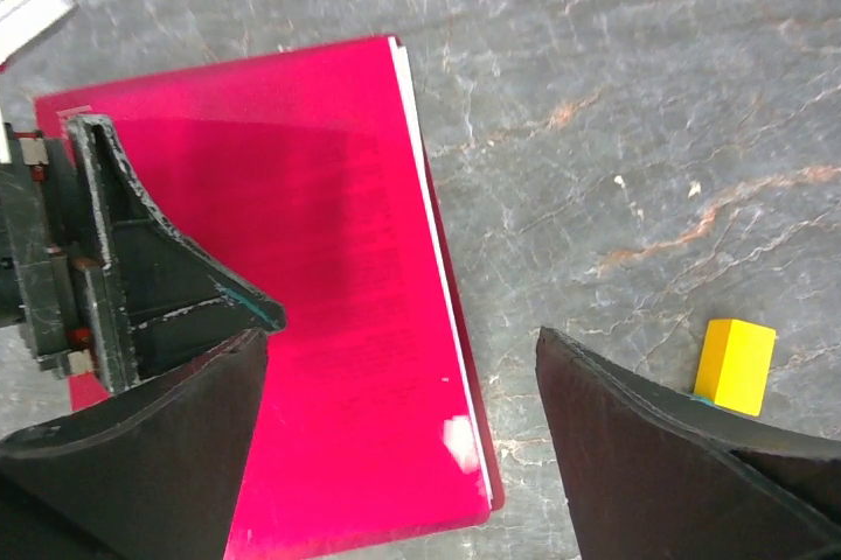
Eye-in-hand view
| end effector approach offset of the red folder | 19 centimetres. |
